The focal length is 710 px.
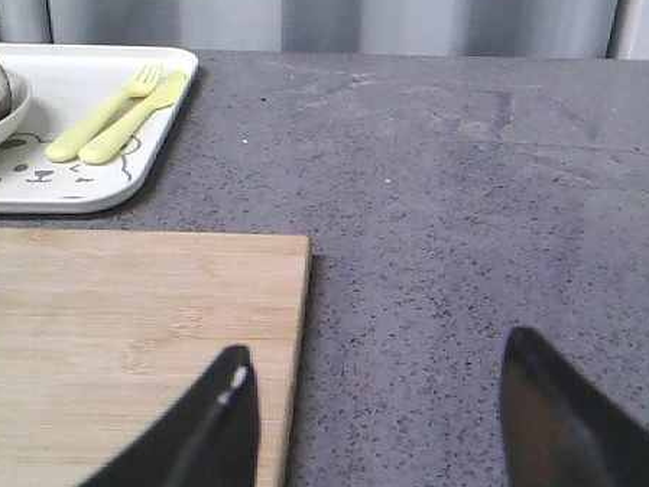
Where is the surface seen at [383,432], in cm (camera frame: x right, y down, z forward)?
(2.5, 8.0, 30.9)

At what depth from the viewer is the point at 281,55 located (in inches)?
26.97

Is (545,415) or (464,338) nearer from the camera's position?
(545,415)

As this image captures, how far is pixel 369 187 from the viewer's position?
1.574ft

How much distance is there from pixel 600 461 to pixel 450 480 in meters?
0.226

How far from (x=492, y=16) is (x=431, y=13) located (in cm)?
6.0

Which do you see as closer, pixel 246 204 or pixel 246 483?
pixel 246 483

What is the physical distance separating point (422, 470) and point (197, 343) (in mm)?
115

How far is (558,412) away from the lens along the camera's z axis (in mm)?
86

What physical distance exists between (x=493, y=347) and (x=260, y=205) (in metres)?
0.181

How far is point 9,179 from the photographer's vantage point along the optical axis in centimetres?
48.1

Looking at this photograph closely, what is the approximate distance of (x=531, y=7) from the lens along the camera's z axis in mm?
674

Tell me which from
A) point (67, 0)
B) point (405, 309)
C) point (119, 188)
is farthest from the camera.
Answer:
point (67, 0)

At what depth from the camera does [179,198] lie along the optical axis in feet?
1.535

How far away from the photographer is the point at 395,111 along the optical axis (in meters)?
0.579

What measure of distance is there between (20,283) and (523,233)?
28.1 centimetres

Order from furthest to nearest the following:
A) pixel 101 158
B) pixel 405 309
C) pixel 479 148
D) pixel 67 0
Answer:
pixel 67 0
pixel 479 148
pixel 101 158
pixel 405 309

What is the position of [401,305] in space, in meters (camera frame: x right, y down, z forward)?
(0.041, 0.033, 0.377)

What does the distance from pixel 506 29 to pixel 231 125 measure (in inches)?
12.19

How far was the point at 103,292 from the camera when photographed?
362mm

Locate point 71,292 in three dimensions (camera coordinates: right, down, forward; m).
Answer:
(-0.123, 0.023, 0.362)

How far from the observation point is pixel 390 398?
0.325 metres

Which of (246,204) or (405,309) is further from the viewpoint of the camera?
(246,204)
